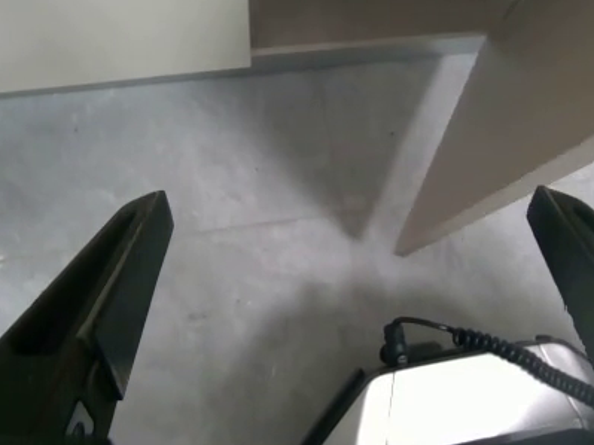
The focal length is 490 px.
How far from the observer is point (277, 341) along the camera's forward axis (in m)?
0.763

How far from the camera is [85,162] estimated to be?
2.630 ft

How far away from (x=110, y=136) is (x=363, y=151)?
42.7 cm

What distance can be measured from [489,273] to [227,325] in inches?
17.53

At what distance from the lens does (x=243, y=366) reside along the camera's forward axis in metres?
0.751

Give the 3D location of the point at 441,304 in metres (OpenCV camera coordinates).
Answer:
(0.240, 0.135, 0.791)

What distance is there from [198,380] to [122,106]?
466 millimetres

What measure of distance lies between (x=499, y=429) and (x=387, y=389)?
0.128m

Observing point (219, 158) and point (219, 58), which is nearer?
point (219, 58)

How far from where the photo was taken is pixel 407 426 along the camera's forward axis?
19.90 inches

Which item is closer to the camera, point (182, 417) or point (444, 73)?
point (182, 417)

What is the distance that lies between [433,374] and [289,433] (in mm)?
314

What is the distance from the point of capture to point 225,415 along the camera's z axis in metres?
0.734

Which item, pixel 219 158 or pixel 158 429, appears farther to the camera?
pixel 219 158

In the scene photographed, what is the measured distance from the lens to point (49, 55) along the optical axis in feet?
2.078

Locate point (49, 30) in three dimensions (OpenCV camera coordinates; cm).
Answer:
(-29.5, -23.0, 58.7)

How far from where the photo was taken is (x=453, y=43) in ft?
2.611

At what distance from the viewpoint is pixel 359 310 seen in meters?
0.781

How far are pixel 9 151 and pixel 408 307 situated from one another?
0.695m

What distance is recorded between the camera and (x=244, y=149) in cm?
82.6

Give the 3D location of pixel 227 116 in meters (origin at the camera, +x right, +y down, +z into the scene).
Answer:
(-0.119, -0.182, 0.835)
